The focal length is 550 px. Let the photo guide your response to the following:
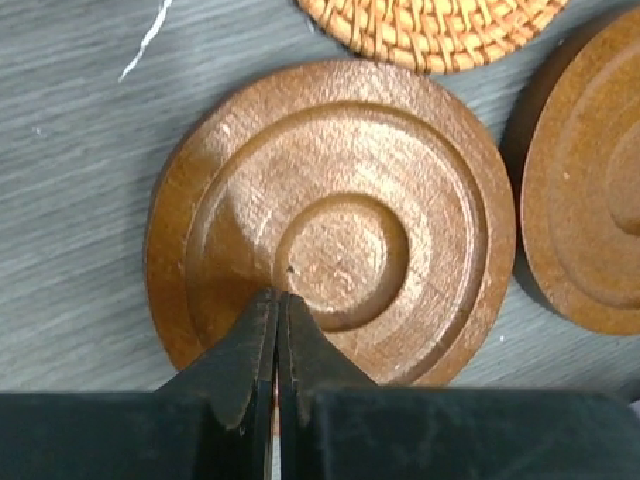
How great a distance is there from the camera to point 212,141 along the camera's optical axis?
0.133 m

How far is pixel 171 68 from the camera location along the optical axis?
136 mm

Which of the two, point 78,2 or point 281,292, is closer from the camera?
point 78,2

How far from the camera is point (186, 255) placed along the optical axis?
0.138 metres

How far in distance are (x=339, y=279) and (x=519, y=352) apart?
7.9cm

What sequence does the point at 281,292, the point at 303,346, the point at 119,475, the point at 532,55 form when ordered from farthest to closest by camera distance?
the point at 532,55 > the point at 281,292 > the point at 303,346 > the point at 119,475

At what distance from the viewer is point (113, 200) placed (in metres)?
0.139

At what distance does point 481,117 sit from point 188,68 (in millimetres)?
88

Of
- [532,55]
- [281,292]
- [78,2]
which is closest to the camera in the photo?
[78,2]

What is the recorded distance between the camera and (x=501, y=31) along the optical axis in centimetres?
15.8

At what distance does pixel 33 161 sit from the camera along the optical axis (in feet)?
0.426

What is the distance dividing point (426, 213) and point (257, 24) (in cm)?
6.9

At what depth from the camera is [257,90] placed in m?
0.134

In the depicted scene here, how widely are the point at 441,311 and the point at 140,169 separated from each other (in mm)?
97

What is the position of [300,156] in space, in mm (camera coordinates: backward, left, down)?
(-143, 5, -21)

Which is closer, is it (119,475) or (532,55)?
(119,475)

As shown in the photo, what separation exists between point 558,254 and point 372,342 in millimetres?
66

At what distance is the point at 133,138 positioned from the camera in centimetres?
13.7

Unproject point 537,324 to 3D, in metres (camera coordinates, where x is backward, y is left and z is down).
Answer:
(-0.196, -0.075, 0.029)

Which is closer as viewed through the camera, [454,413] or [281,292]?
[454,413]

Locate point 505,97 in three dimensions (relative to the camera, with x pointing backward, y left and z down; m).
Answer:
(-0.170, -0.056, -0.043)

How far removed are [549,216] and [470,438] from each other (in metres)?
0.153

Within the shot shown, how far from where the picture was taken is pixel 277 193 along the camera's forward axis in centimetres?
14.4
